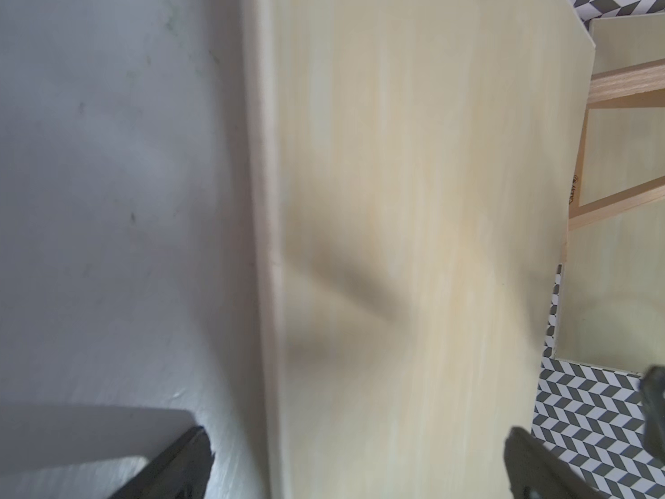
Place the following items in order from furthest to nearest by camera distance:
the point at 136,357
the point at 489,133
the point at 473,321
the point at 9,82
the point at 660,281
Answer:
the point at 660,281 → the point at 473,321 → the point at 489,133 → the point at 136,357 → the point at 9,82

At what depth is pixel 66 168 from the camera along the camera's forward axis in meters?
0.072

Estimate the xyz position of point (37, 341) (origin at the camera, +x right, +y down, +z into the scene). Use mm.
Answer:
(-69, 20, 69)

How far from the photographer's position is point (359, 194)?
10.4 centimetres

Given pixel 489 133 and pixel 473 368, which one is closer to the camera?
pixel 489 133

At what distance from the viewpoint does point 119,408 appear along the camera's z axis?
0.082 meters

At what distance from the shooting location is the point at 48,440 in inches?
2.78

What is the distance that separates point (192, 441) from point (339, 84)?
109mm

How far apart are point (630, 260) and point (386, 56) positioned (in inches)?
18.13

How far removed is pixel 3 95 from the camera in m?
0.064

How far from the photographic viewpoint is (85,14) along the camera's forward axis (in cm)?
7.2

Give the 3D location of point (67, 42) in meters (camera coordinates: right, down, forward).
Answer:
(-0.061, -0.045, 0.070)

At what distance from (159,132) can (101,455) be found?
3.29 inches

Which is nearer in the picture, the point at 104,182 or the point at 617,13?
the point at 104,182

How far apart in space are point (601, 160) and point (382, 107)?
448 millimetres

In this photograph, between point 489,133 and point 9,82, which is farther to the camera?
point 489,133

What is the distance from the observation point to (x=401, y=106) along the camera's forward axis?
0.361ft

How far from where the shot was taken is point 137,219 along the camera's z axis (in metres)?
0.083

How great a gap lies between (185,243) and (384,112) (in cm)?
7.7

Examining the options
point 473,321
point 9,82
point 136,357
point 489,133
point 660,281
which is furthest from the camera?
point 660,281

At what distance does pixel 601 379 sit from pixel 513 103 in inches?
27.23

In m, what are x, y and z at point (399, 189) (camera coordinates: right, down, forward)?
(0.027, -0.022, 0.118)

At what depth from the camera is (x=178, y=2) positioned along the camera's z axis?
3.36 inches
